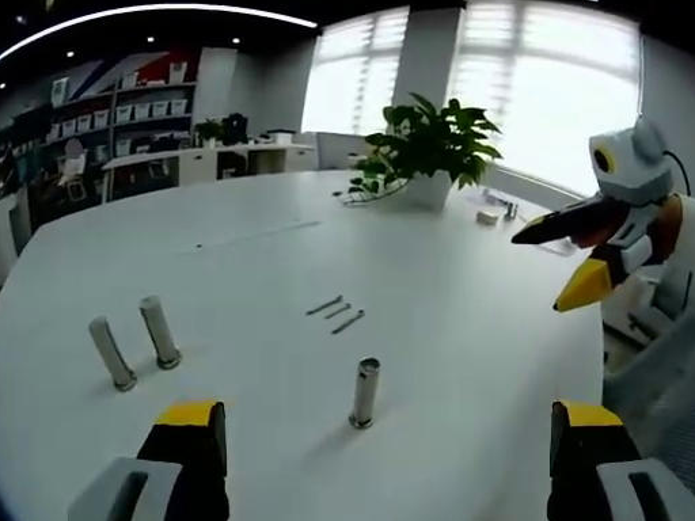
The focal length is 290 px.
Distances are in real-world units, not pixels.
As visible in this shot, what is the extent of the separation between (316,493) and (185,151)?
3.015m

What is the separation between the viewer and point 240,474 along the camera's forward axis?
141mm

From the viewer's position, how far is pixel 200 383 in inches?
8.12

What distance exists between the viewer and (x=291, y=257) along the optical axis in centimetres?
44.4

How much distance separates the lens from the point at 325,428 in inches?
7.31

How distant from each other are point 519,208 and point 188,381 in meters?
1.482

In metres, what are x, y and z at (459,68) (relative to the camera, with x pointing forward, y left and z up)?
(2.154, -0.993, 1.877)

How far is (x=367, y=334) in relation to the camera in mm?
292

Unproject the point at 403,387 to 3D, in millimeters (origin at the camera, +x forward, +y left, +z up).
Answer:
(229, -47, -110)

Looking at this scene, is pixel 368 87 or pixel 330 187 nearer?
pixel 330 187

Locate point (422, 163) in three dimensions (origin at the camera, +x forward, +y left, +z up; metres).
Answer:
(0.764, -0.207, 0.279)

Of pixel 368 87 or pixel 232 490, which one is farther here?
pixel 368 87

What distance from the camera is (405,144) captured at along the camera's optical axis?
0.788 m

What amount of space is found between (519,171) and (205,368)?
2528mm

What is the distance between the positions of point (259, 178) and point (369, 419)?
1.037 m

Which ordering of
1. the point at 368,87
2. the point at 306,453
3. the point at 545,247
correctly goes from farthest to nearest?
the point at 368,87 > the point at 545,247 > the point at 306,453

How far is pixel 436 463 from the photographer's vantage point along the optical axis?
0.522 ft

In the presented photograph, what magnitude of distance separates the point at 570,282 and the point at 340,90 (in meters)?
4.001

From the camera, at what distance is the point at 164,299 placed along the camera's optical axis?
11.98 inches

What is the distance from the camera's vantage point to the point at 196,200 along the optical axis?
28.24 inches

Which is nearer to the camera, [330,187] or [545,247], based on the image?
[545,247]

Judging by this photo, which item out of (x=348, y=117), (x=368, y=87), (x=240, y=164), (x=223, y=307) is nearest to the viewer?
(x=223, y=307)

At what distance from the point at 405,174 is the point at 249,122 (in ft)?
17.456
